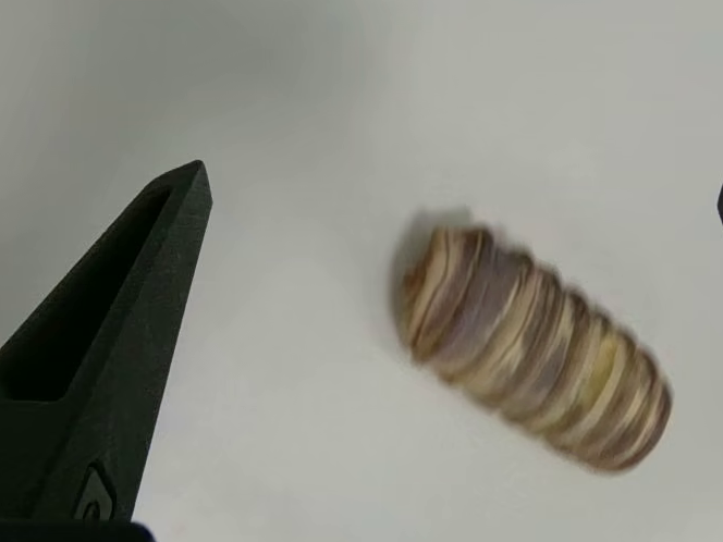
1. Would a 0.03 m slot accommodate the striped shell widthwise? (Y/N)
N
2. At what distance from the camera does the striped shell appear in m? A rough figure will do.
around 0.31 m
